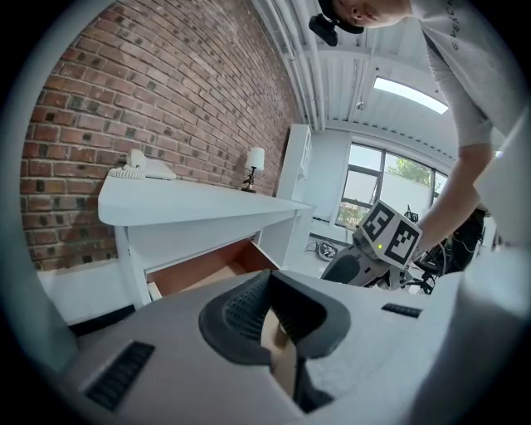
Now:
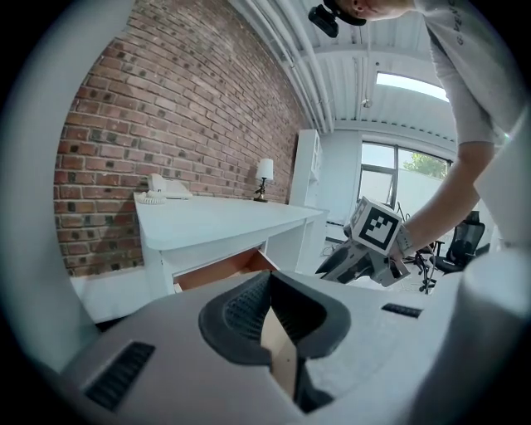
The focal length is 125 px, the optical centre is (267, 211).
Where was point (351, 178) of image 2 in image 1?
[337, 177]
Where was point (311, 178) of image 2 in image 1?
[300, 174]
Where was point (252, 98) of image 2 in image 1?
[249, 84]
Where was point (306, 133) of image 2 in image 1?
[298, 127]
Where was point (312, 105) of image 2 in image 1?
[306, 100]
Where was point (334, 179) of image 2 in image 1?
[321, 177]
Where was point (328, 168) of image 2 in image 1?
[316, 166]
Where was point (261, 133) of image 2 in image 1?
[254, 121]
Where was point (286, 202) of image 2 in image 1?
[273, 195]
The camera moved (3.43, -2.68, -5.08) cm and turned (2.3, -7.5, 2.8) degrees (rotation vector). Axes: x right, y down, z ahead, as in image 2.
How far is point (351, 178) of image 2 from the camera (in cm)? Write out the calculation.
In image 1: (337, 177)
Lens distortion: too large to triangulate
Depth ≈ 246.3 cm
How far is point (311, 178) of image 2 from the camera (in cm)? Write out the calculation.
In image 1: (300, 174)
Lens distortion: small
With the camera's turn undone = (300, 174) rotated by (-2.3, 7.5, -2.8) degrees = (316, 176)
Parallax in x = 316 - 311 = 5 px, too small to triangulate
Depth ≈ 211.9 cm
